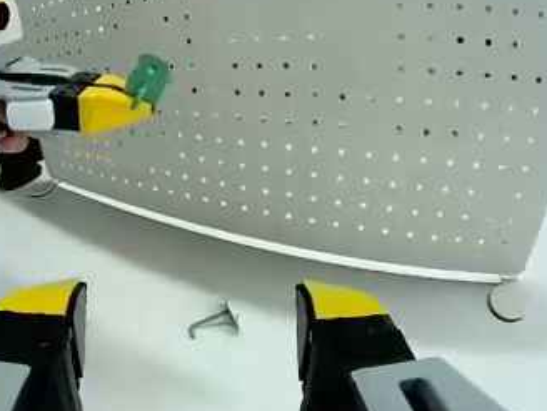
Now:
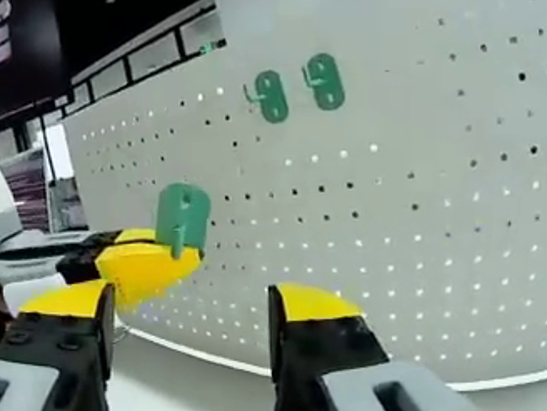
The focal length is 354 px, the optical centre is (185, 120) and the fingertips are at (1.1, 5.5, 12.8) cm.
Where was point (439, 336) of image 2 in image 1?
[355, 226]
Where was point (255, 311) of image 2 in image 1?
[188, 172]
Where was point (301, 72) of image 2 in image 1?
out of view
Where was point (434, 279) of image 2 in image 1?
[353, 168]
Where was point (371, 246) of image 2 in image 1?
[298, 125]
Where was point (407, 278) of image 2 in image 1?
[329, 161]
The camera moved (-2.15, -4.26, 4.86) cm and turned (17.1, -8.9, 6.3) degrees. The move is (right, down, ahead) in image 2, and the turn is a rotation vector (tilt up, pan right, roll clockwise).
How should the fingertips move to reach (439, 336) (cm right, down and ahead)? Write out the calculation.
Match in image 1: (355, 226)
Lens distortion: too large to triangulate
Depth by eye ≈ 20.3 cm
Right of the camera ≈ 22.0 cm
Down from the camera ≈ 18.8 cm
Offset = (right, down, depth) - fingertips = (22.0, 18.8, 20.3) - (1.1, 5.5, 12.8) = (20.9, 13.3, 7.5) cm
Is that point where the fingertips would close? no
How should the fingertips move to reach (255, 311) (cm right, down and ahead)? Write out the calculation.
Match in image 1: (188, 172)
Lens distortion: too large to triangulate
Depth by eye ≈ 33.6 cm
Right of the camera ≈ 7.6 cm
Down from the camera ≈ 20.6 cm
Offset = (right, down, depth) - fingertips = (7.6, 20.6, 33.6) - (1.1, 5.5, 12.8) = (6.5, 15.1, 20.8) cm
Is that point where the fingertips would close? no
